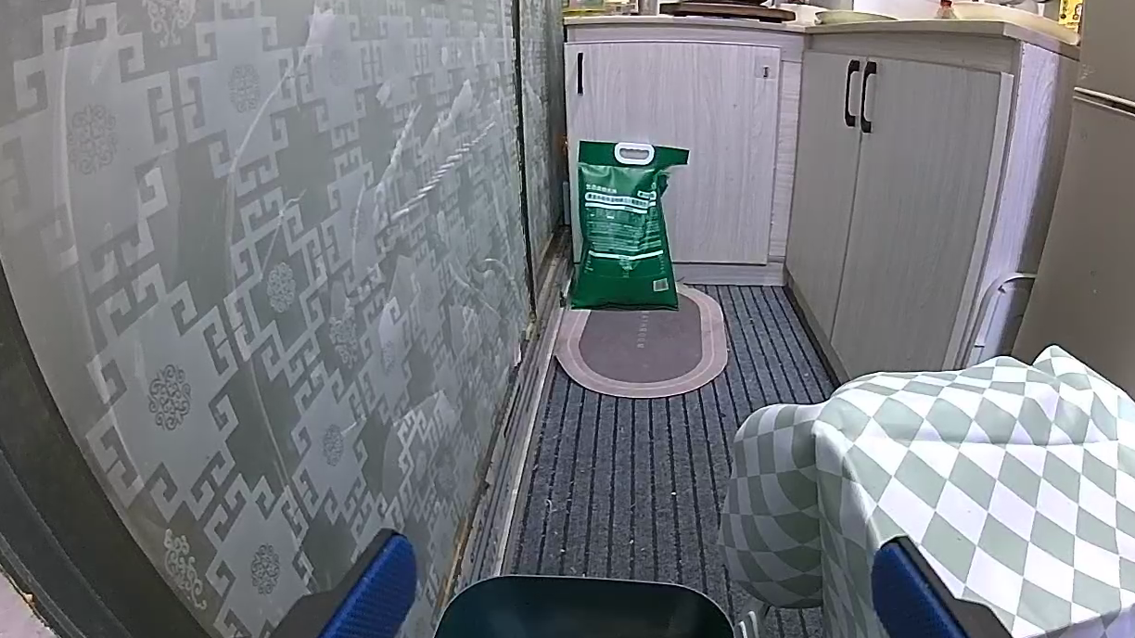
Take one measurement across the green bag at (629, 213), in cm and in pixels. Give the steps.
Real size ≈ 41.8 cm
Endpoints: (625, 308), (633, 143)
Size in the image = √((633 − 625)² + (308 − 143)²) = 165 px
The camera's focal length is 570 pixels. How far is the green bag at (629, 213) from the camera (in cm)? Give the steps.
Distance = focal length × real size / size in the image = 570 × 41.8 / 165 = 144.4 cm
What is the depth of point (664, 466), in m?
0.951
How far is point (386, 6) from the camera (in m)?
0.358
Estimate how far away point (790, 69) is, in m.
1.232
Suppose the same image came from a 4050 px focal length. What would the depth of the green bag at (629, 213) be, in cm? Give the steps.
Distance = focal length × real size / size in the image = 4050 × 41.8 / 165 = 1026.0 cm
